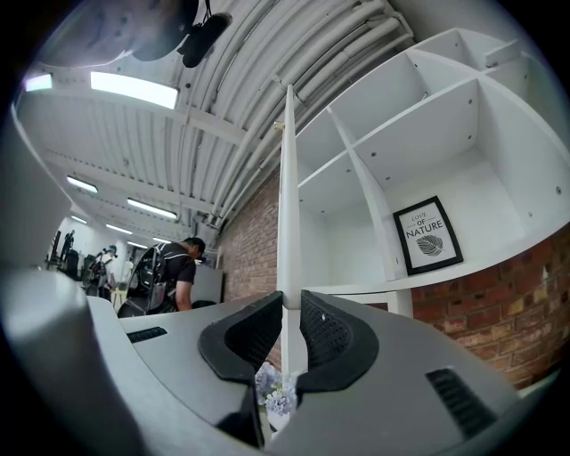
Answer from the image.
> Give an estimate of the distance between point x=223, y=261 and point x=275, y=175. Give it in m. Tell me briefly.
Point x=275, y=175 lies at a distance from point x=223, y=261 of about 1.965 m.
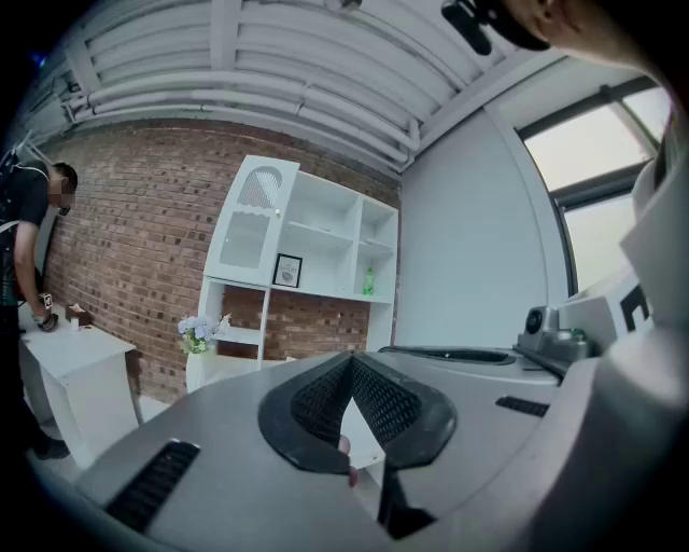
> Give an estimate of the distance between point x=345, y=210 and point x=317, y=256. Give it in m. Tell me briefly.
Point x=317, y=256 lies at a distance from point x=345, y=210 of about 0.385 m.
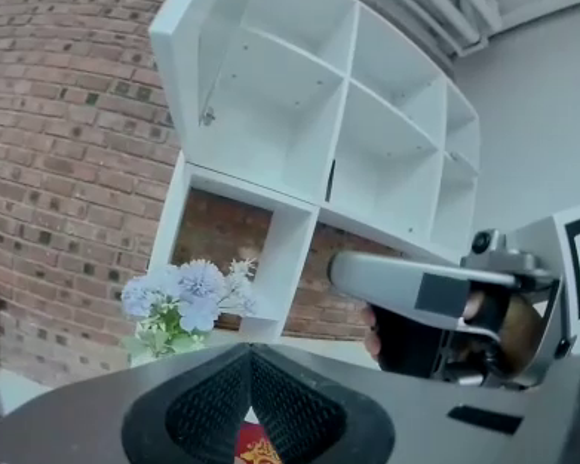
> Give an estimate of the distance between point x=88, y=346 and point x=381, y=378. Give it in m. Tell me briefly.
Point x=381, y=378 lies at a distance from point x=88, y=346 of about 0.890 m.
